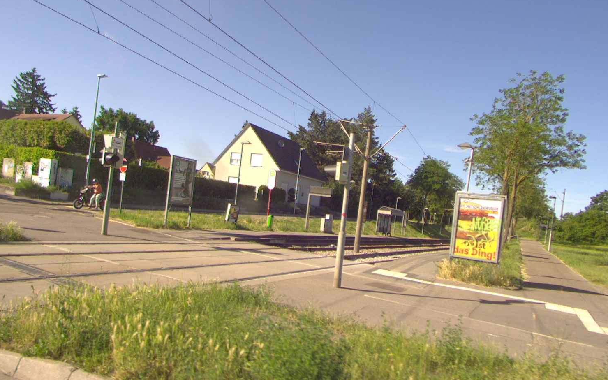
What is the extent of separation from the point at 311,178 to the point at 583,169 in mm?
32820

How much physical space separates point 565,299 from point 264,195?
109ft

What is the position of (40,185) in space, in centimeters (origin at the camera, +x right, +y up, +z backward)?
(-1412, 21, -2152)

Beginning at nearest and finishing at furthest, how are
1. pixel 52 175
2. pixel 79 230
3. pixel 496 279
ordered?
pixel 496 279 < pixel 79 230 < pixel 52 175

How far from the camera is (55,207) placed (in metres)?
20.5

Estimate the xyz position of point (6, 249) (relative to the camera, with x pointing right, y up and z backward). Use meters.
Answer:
(-6.17, -1.19, -8.26)

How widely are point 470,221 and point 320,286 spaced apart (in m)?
6.05

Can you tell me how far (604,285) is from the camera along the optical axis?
15.4 meters

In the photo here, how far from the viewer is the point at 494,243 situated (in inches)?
476

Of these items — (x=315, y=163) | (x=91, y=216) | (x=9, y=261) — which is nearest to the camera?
(x=9, y=261)

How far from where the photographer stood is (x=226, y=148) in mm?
50326

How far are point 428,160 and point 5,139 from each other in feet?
203

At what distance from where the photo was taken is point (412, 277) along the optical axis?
12.3m

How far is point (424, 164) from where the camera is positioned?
71.4 metres

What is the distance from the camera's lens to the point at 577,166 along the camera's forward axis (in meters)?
25.0

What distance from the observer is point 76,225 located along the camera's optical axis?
1445 centimetres

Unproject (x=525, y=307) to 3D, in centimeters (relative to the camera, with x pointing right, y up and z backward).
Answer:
(524, -268, -956)

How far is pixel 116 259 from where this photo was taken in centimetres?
894

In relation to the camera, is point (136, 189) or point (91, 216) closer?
point (91, 216)

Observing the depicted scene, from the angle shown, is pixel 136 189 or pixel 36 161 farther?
pixel 136 189

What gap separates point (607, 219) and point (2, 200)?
8904 cm

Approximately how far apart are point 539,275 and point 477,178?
22733 millimetres
